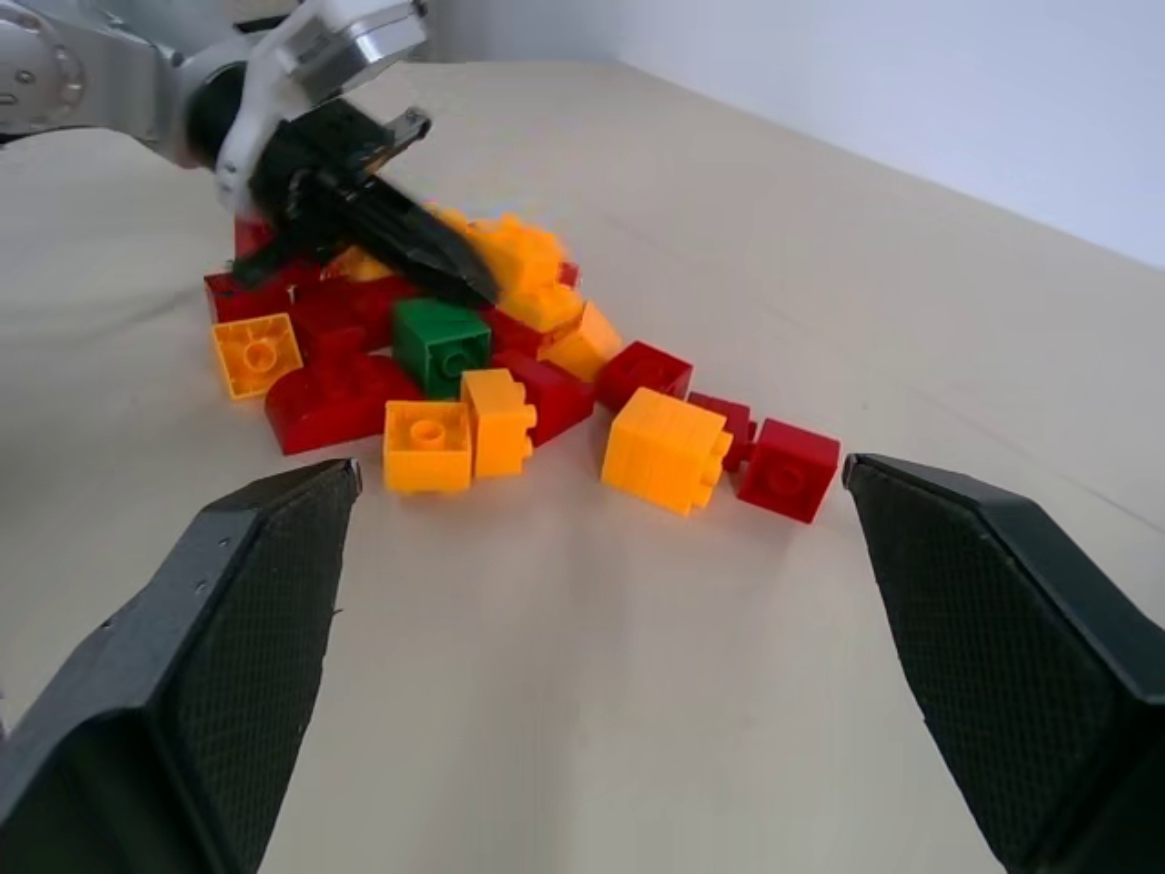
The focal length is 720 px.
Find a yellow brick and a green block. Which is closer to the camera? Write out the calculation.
Yellow brick: at (426, 432), depth ≈ 26.5 cm
Green block: at (439, 337), depth ≈ 29.2 cm
Comparison: 26.5 < 29.2
Answer: yellow brick
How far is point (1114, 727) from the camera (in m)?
0.06
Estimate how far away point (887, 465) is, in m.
0.09
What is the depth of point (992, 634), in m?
0.07
